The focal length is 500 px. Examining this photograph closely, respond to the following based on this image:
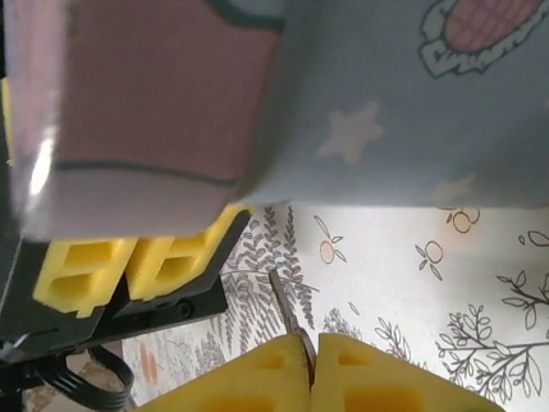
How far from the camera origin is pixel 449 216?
0.387ft

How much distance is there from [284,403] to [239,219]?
0.070 m

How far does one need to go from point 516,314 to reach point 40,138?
0.098m

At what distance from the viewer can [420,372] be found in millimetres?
76

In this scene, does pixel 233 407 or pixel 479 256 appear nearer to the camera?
pixel 233 407

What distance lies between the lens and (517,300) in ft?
0.339

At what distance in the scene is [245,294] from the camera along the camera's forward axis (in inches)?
9.65

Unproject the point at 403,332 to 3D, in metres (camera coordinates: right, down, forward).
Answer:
(0.036, 0.035, 0.139)

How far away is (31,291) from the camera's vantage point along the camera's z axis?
4.44 inches

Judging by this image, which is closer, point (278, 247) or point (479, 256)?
point (479, 256)

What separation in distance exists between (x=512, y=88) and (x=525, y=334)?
63mm

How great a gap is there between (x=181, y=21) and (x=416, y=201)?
0.046 meters

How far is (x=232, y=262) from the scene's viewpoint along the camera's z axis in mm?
256

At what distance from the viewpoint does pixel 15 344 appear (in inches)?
4.98

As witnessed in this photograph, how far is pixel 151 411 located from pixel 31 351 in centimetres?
7.7

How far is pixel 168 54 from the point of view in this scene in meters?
0.041

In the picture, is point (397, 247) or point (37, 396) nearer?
point (397, 247)

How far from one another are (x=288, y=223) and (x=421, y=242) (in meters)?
0.074

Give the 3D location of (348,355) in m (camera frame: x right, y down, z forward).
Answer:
(0.012, 0.024, 0.084)

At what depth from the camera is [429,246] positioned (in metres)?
0.126

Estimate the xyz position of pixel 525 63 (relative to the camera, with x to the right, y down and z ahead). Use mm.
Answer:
(31, -18, 59)

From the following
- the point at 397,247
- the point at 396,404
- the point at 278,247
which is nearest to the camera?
the point at 396,404

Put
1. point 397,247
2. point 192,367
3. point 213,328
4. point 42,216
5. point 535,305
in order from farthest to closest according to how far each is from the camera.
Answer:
point 192,367 → point 213,328 → point 397,247 → point 535,305 → point 42,216
